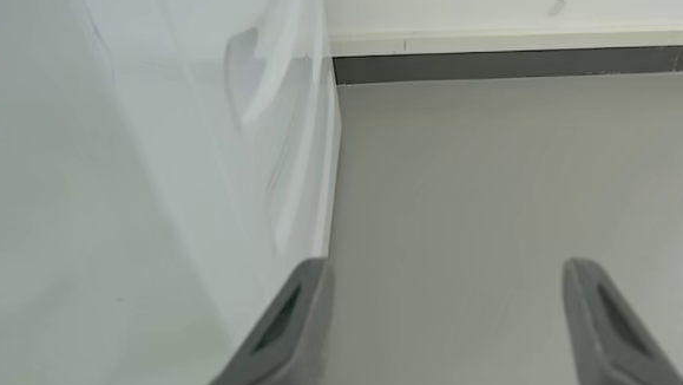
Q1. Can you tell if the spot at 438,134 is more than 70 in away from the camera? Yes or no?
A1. No

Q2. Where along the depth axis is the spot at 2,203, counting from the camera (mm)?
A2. I'd estimate 246 mm.

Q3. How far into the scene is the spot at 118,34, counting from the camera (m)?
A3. Looks like 0.21 m.

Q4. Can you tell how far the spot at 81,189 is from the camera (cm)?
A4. 24 cm or so.

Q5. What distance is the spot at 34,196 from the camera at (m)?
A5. Depth: 0.24 m.

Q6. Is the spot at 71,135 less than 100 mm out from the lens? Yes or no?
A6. No

